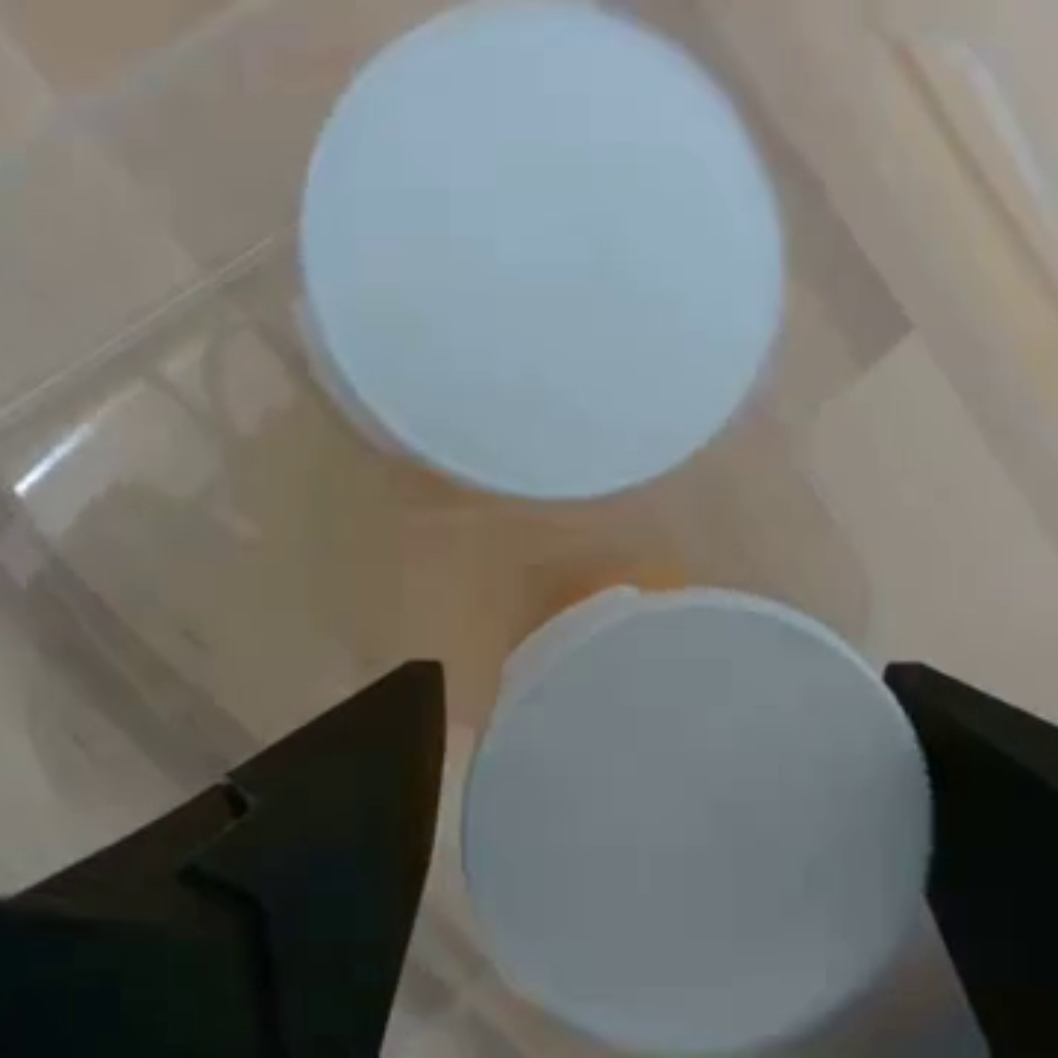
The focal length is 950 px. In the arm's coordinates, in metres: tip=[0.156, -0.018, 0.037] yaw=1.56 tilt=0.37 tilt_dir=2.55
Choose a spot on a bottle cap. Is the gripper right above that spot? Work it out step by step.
Bottle cap: at (695, 809)
Going straight down, the gripper lands at: (675, 694)
Error right in the image: about -0.006 m, after correcting for the viewing angle (in raw pixels, the point is right of the landing spot)
Error up in the image: about -0.005 m
Image right, in the arm's axes = (cos(yaw), sin(yaw)) = (cos(1.56), sin(1.56)) = (0.011, 1.000)
Image up, in the arm's axes = (-sin(yaw), cos(yaw)) = (-1.000, 0.011)
Move = error right * image right + error up * image up = -0.006 * (0.011, 1.000) + (-0.005) * (-1.000, 0.011) = (0.005, -0.006) m
Goal = tip + move = (0.156, -0.018) + (0.005, -0.006) = (0.161, -0.024) m
Length of the move = sqrt(0.005^2 + (-0.006)^2) = 0.008 m
Lined up (within 0.02 m)? 0.008 < 0.02, so yes
